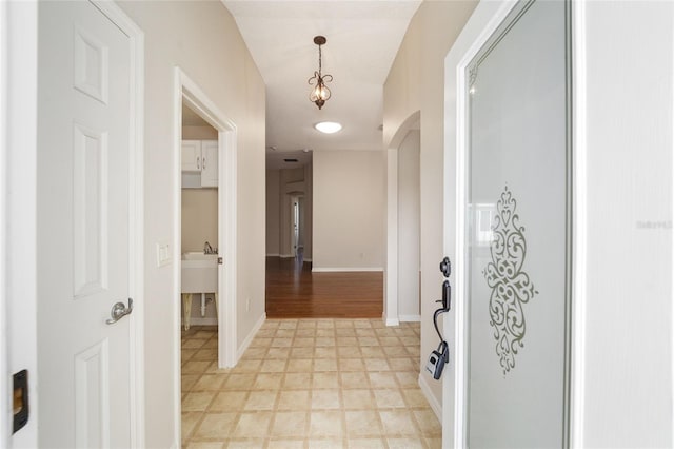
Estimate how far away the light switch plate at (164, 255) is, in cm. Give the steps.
Opposite edges: (162, 242), (163, 265)
Physical size ~ 11.8 cm
Size in pixels = sqrt((163 - 162)**2 + (265 - 242)**2) = 23 px
Focal length ~ 290 px
Depth = focal length * physical size / size in pixels = 290 * 11.8 / 23 = 148.8 cm
